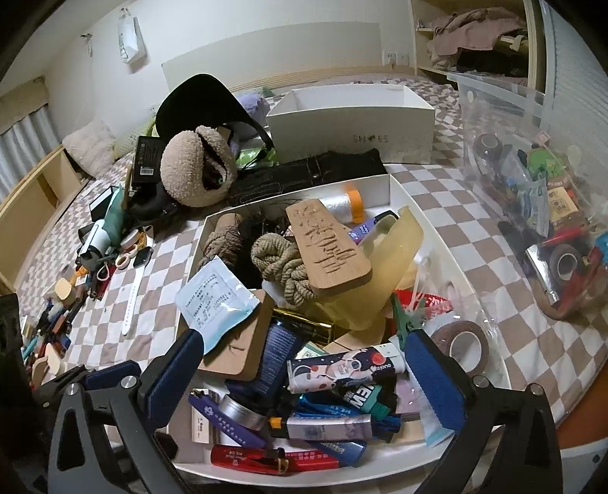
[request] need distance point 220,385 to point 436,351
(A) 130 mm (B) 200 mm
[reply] (B) 200 mm
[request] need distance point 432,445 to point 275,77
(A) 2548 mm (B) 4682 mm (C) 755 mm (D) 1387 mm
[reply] (D) 1387 mm
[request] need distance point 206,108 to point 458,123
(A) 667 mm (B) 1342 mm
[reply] (A) 667 mm
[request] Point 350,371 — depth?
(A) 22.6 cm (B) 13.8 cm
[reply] (B) 13.8 cm
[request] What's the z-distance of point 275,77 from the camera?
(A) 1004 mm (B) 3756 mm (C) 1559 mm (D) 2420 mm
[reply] (A) 1004 mm
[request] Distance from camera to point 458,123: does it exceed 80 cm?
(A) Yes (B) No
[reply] (B) No
